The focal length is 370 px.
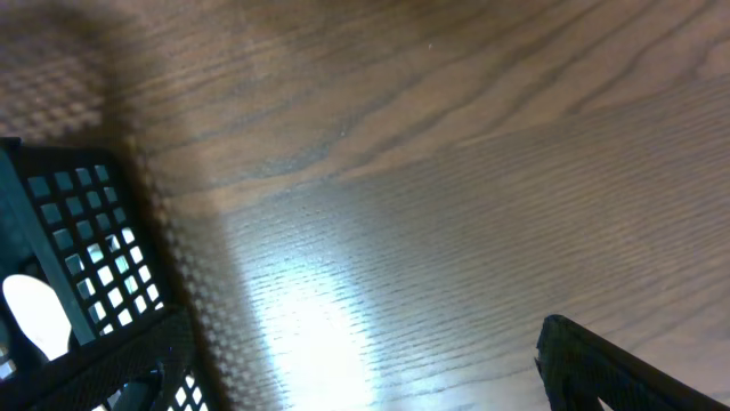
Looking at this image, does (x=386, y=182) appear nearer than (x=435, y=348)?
Yes

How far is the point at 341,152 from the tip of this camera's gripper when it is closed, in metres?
0.146

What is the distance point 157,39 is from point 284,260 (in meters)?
0.150

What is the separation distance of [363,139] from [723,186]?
8.97 inches

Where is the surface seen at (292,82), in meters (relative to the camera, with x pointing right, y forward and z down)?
(-0.040, 0.215, -0.071)

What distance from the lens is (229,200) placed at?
0.756 ft

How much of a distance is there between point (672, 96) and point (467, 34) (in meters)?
0.129

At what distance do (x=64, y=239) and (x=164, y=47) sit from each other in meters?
0.117

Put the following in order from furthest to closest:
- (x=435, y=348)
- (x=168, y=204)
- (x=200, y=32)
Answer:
(x=435, y=348) > (x=168, y=204) > (x=200, y=32)

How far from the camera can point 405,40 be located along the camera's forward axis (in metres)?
0.210

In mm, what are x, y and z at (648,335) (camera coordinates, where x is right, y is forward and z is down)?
(198, 253, 91)

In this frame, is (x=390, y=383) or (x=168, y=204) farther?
(x=390, y=383)

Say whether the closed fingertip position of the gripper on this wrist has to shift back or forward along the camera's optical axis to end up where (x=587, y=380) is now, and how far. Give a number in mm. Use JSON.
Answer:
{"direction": "back", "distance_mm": 19}

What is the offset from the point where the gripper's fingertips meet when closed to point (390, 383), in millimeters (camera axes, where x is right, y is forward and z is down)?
(21, 165, 91)

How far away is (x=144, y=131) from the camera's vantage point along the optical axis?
8.70 inches

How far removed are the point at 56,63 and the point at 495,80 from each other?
0.255 m

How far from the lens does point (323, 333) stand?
0.251 m

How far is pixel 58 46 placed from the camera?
0.210 m

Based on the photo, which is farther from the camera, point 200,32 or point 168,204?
point 168,204

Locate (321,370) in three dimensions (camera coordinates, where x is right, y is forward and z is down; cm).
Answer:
(-2.8, 25.7, 11.6)

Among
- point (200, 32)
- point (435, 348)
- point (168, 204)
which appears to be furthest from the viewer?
point (435, 348)

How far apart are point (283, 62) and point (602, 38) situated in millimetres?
184

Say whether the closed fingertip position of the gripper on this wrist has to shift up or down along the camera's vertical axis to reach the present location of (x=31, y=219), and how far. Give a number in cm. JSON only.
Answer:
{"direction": "up", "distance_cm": 2.8}

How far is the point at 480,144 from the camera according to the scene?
224 mm

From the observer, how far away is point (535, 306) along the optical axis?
248 mm

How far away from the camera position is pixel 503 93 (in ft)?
0.712

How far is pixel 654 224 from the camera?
0.235 metres
